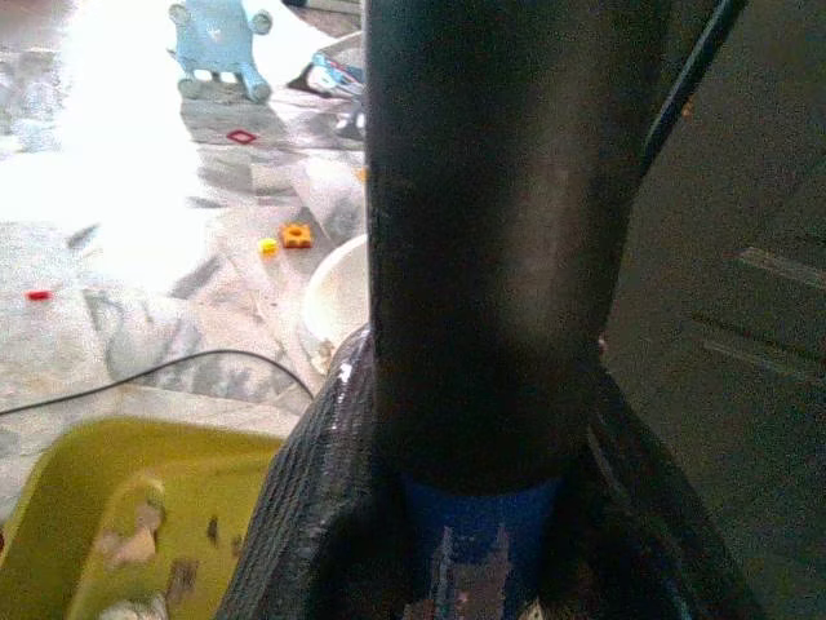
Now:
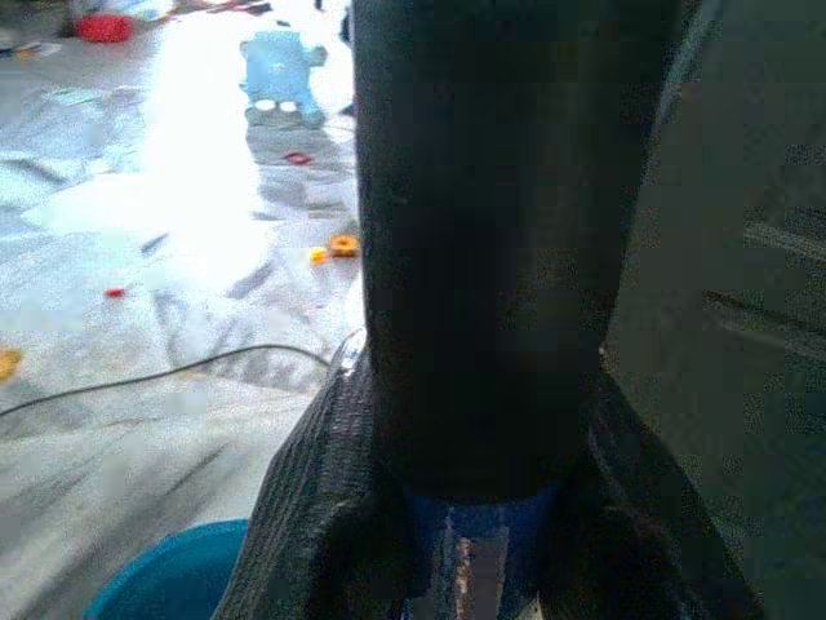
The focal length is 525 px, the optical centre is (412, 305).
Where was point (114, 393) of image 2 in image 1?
[43, 413]
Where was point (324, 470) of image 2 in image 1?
on the gripper
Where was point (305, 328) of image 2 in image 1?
[258, 330]
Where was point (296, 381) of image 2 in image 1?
[251, 390]
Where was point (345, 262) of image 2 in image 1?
[298, 254]
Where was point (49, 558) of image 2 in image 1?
out of view
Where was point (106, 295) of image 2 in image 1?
[29, 297]
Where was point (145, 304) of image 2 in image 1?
[75, 307]
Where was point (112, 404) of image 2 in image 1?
[42, 427]
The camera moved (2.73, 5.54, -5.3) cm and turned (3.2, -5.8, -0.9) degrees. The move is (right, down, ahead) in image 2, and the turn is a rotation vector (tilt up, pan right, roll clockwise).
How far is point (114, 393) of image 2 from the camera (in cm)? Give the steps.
Same point in image 1: (43, 413)
Lens distortion: small
With the camera's turn undone = (43, 413) rotated by (-3.2, 5.8, 0.9) degrees = (112, 431)
Disparity in y = 431 − 393 = 38 px
Pixels from centre = 431 − 305 = 126 px
Depth = (focal length × move down − pixels from centre × move ahead) ÷ disparity = (525 × 5.54 − 126 × (-5.3)) ÷ 38 = (2908.5 − (-667.8)) ÷ 38 = 3576.3 ÷ 38 = 94.1 cm
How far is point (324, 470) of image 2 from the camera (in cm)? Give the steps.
Same point in image 1: it moves with the camera, so can't triangulate
Depth ≈ 6.1 cm
